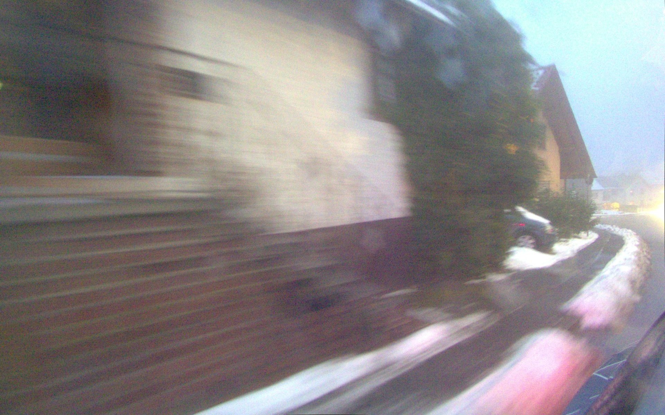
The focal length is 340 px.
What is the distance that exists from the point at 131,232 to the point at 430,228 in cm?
435

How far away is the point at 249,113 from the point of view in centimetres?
374

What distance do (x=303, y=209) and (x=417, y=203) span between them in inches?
81.6

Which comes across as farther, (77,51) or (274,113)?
(274,113)

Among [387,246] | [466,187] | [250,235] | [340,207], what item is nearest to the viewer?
[250,235]

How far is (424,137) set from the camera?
207 inches

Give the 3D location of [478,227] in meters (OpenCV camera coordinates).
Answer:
(2.46, 0.38, 5.61)

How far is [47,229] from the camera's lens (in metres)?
1.70

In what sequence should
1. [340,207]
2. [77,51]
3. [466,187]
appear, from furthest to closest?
1. [466,187]
2. [340,207]
3. [77,51]

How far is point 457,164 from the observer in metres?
5.27

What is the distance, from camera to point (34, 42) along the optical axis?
5.86ft

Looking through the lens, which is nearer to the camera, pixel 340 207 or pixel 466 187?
pixel 340 207

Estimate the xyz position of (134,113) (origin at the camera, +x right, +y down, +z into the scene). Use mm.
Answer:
(-1827, -824, 3251)

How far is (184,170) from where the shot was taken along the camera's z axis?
3.33 meters

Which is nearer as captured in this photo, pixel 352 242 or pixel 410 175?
pixel 352 242

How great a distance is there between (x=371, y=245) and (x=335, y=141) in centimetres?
149

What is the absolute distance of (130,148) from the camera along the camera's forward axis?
3333 millimetres

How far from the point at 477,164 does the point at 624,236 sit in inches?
559

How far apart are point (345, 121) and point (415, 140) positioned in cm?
128

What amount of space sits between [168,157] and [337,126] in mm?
2158

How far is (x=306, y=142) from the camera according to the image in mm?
4235

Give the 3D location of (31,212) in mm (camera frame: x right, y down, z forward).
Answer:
(-1445, 41, 1675)

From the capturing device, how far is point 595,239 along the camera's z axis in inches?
525
